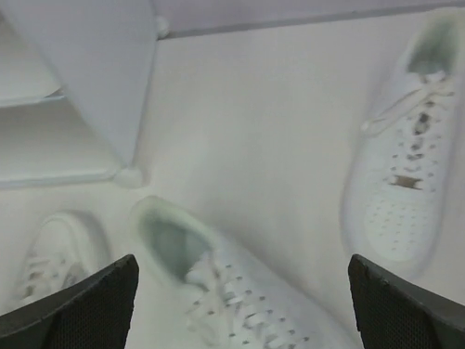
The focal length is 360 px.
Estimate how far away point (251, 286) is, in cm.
30.8
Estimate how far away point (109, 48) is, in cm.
41.9
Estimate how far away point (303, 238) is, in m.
0.413
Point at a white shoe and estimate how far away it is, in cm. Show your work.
Pixel: (394, 188)
Opposite edges: (363, 131), (451, 146)
Size in the image = sqrt((451 - 363)^2 + (146 - 131)^2) = 89 px
Real size: about 8.9 cm
Depth = focal length * real size / size in the image = 360 * 8.9 / 89 = 36.0 cm
